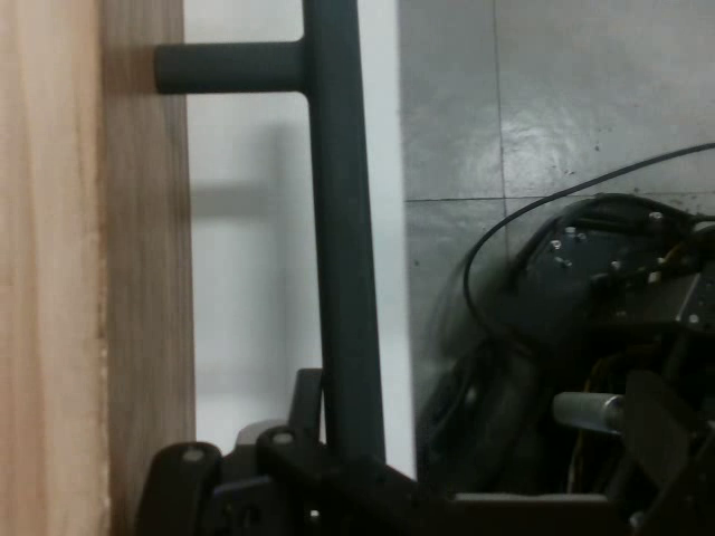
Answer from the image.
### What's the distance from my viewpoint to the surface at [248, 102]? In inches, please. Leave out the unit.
10.4

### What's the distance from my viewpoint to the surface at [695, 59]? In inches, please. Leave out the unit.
34.0

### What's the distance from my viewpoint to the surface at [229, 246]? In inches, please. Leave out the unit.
10.2

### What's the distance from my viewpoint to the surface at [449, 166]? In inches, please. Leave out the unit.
32.4

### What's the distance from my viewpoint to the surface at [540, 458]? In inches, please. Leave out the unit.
29.0

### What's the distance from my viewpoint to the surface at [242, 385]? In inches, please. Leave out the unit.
9.9

